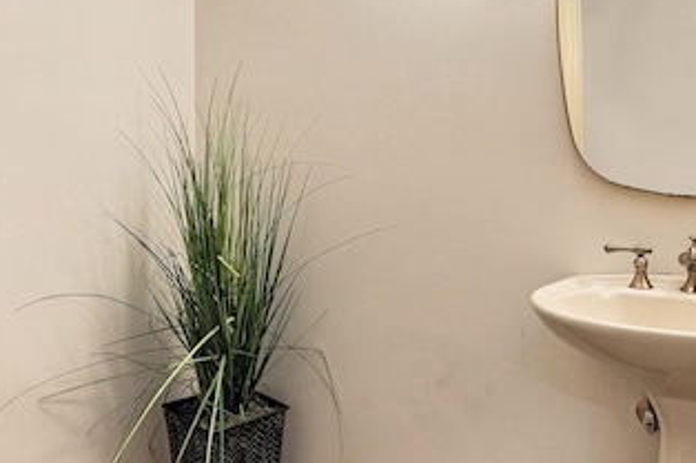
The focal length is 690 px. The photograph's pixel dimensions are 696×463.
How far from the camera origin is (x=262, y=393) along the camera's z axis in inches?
80.7

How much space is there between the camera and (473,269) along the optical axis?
1688 millimetres

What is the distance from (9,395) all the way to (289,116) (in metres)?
0.97

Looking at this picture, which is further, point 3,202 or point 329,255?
point 329,255

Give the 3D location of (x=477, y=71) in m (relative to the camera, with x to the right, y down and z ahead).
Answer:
(0.31, -0.39, 1.63)

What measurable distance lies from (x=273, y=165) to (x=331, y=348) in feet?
1.76

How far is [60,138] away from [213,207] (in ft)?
1.38

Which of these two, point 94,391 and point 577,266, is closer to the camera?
point 577,266

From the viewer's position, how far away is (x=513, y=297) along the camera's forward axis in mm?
1645

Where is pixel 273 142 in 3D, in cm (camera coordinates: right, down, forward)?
(-21, -26, 196)

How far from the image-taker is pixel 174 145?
2.02 meters

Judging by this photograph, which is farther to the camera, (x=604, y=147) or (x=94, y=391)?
(x=94, y=391)

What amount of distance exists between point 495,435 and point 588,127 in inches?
30.0

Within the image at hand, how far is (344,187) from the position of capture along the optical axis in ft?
6.09

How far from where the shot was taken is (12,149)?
1.55m

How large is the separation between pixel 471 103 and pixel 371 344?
683 millimetres

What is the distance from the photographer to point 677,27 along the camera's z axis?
142cm

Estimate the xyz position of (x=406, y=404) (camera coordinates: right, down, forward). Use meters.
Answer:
(0.15, 0.44, 1.82)

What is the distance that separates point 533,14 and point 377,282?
0.77m

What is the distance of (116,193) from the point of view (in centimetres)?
184

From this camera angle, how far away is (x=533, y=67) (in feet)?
5.14
